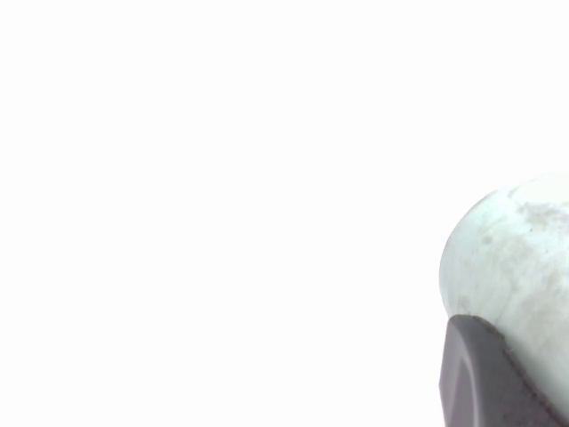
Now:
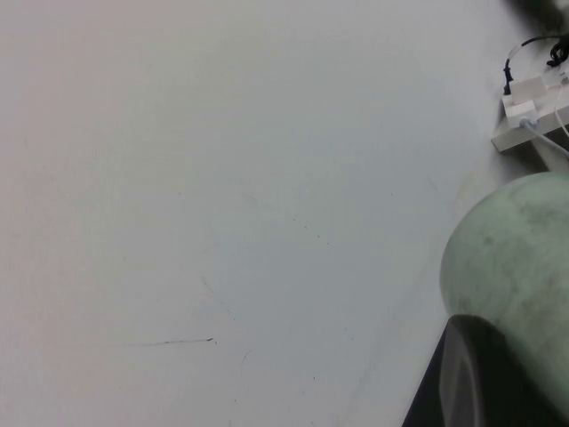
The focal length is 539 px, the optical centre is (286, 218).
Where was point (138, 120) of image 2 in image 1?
out of view
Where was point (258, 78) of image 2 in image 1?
out of view
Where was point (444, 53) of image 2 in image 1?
out of view
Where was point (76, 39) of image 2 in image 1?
out of view
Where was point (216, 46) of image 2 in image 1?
out of view
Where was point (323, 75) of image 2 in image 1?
out of view
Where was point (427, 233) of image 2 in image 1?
out of view
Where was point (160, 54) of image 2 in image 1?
out of view
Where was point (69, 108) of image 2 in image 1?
out of view
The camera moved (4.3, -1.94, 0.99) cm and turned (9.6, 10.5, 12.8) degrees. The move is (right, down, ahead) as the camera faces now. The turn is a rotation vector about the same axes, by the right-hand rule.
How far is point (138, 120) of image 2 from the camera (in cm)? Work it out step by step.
Match in image 1: out of view, so can't triangulate
Estimated depth ≈ 48.7 cm
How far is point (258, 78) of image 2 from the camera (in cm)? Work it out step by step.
Match in image 1: out of view, so can't triangulate
Estimated depth ≈ 56.6 cm
